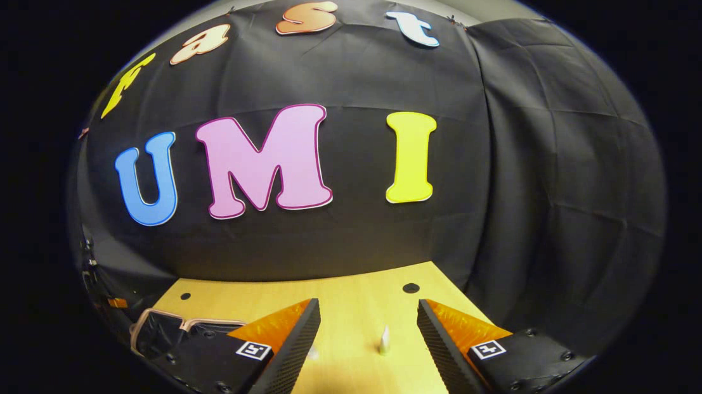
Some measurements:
Query: Depth check: which is nearer the camera, point (253, 154) or point (366, 174)?
Result: point (253, 154)
Query: i need the depth for point (313, 237)
I need it in inches.
Result: approximately 22.4 inches
Query: Is point (337, 324) or point (489, 213) the nearer one?
Result: point (337, 324)
Query: If I'm looking through this camera, how far away is point (250, 206), in inches?
Result: approximately 19.8 inches
